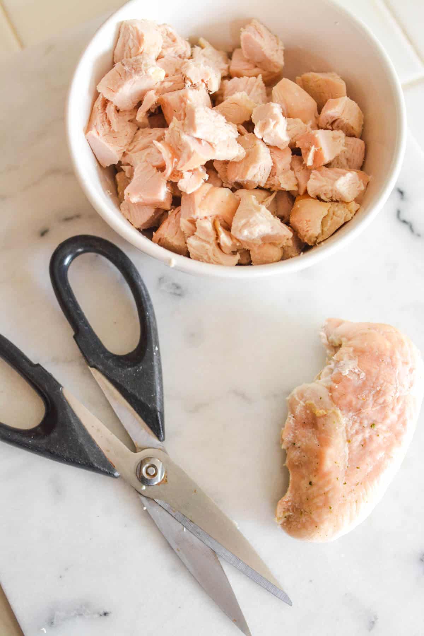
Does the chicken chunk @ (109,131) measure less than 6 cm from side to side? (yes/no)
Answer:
yes
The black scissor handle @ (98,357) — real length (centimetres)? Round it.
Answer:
11 cm
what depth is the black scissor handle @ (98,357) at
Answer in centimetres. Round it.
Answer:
43 cm
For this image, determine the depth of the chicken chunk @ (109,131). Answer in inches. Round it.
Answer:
16 in
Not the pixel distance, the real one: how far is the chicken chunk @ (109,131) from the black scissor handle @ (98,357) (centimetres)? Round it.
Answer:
11 cm
